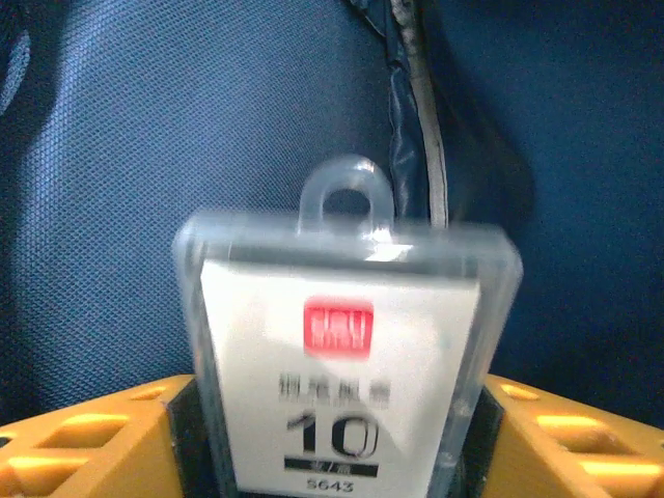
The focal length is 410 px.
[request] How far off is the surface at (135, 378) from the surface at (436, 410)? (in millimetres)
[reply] 85
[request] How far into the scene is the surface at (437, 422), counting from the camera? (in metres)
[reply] 0.08
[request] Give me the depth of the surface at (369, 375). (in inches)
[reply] 3
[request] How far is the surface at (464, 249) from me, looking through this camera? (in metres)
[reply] 0.06
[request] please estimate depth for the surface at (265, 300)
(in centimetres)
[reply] 7
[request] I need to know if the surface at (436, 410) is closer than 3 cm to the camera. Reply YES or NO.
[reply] NO.
